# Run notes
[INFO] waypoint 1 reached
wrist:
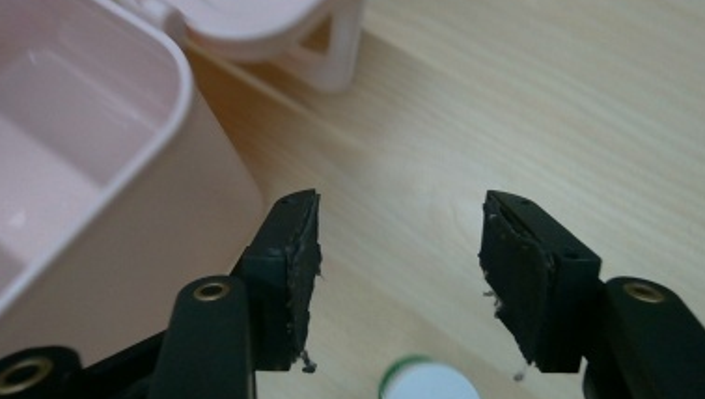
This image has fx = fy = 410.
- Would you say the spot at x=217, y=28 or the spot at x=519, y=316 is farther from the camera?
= spot at x=217, y=28
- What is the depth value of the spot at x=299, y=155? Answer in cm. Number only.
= 25.3
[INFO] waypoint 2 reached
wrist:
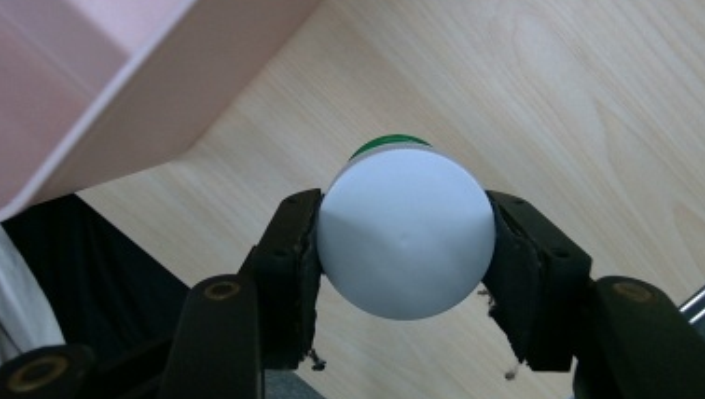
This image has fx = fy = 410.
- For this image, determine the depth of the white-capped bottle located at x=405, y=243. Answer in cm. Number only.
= 7.8
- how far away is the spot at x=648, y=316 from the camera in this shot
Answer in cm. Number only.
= 5.8
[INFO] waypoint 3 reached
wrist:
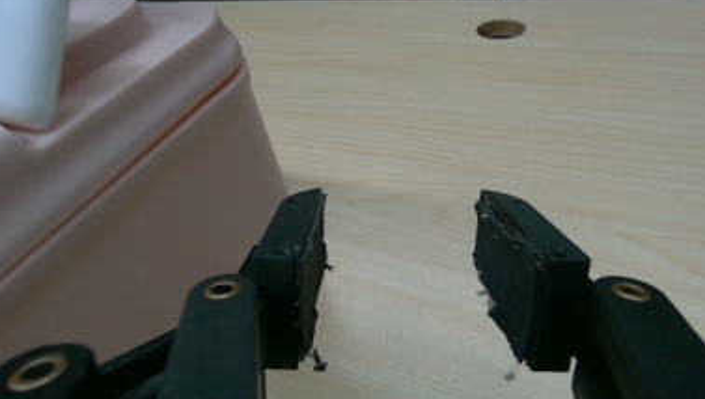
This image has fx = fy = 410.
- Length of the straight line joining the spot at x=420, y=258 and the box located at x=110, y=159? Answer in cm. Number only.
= 16.3
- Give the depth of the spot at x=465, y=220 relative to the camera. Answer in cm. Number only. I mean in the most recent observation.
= 24.3
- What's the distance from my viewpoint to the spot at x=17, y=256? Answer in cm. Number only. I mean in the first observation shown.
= 23.4
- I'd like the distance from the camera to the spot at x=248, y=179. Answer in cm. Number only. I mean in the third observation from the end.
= 20.9
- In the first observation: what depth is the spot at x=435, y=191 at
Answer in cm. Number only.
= 24.4
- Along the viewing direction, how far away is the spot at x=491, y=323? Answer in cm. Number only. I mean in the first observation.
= 21.9
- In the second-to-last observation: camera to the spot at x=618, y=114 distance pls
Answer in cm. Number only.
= 23.6
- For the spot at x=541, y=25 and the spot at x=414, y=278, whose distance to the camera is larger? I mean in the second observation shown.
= spot at x=541, y=25
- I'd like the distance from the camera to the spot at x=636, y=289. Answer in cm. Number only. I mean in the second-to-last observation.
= 6.4
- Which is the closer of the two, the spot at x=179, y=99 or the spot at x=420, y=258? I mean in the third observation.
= spot at x=179, y=99
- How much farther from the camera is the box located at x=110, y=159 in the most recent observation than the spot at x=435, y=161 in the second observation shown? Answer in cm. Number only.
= 3.9
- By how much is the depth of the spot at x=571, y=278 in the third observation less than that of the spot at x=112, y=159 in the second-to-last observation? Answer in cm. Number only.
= 8.4
